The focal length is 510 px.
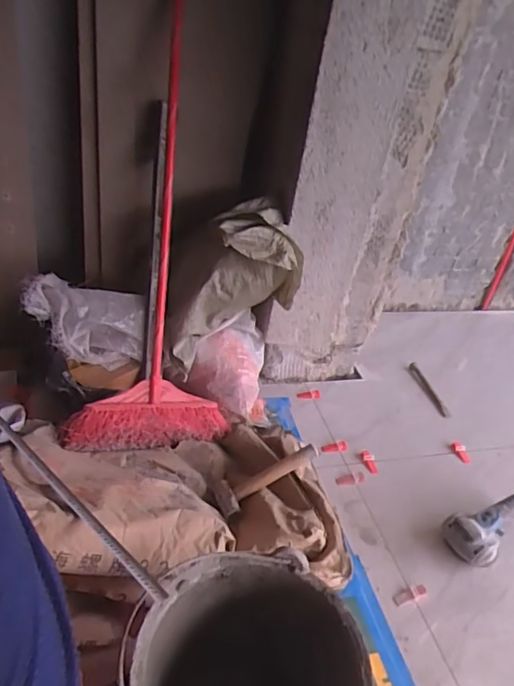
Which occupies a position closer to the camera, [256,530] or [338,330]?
[256,530]

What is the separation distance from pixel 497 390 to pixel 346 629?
1.17 metres

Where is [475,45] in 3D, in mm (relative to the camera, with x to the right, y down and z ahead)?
(648, -882, 1525)

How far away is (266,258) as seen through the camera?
1.19 m

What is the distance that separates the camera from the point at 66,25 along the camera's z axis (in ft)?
3.59

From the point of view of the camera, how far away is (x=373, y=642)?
96.5 centimetres

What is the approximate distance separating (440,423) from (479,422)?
12.8cm

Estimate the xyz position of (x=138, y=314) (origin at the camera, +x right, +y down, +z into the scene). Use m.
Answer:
(-0.296, -0.071, 1.280)

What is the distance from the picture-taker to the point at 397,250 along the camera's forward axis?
141.1cm

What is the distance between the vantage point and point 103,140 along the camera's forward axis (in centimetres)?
124.4

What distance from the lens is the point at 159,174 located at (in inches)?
48.74

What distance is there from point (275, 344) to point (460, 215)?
3.020 feet

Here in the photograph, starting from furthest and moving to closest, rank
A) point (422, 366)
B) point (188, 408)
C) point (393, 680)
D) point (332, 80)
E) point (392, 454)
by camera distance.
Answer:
point (422, 366), point (392, 454), point (188, 408), point (332, 80), point (393, 680)

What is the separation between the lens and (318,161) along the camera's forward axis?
3.881 feet

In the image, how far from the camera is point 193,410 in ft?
4.00

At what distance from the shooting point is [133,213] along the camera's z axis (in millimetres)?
1293

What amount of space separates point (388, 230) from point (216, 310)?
0.51m

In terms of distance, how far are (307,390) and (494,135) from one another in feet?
3.53

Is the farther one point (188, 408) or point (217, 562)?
point (188, 408)

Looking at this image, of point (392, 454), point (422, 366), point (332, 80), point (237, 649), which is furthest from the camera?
point (422, 366)

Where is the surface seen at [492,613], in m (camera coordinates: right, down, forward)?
(0.475, 0.544, 1.034)

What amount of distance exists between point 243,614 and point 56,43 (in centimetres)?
120.0
